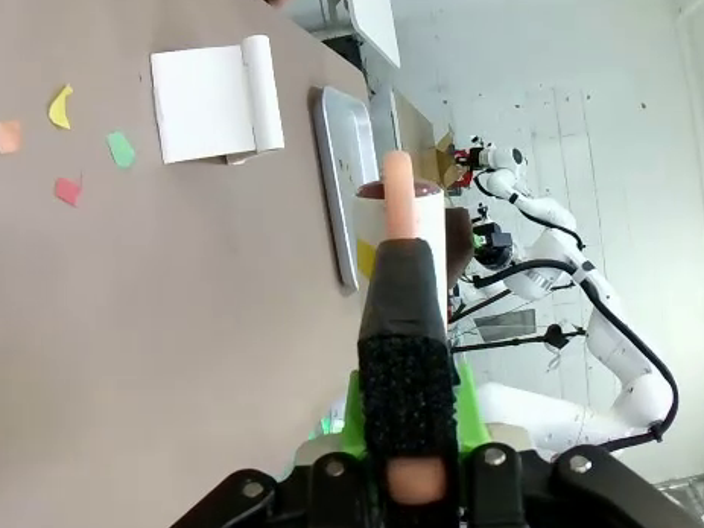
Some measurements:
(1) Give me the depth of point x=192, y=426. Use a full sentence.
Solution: The camera depth at point x=192, y=426 is 46.7 cm.
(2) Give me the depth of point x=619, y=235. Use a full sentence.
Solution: Measured from the camera, point x=619, y=235 is 370.5 cm away.
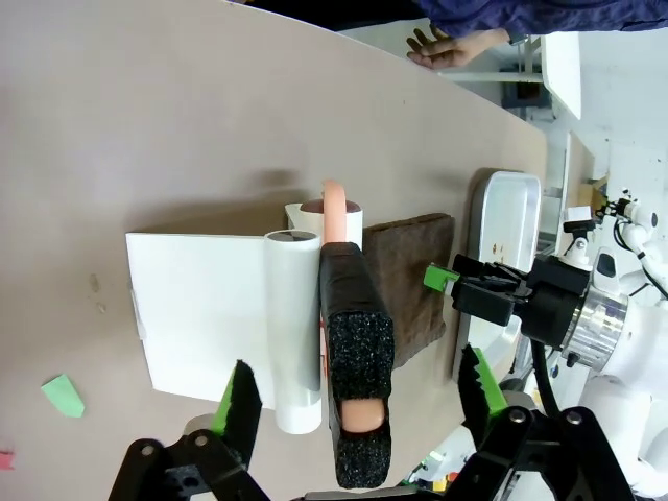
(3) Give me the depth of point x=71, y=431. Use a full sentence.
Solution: The camera depth at point x=71, y=431 is 17.6 cm.
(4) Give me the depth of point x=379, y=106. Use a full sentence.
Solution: Measured from the camera, point x=379, y=106 is 31.7 cm away.
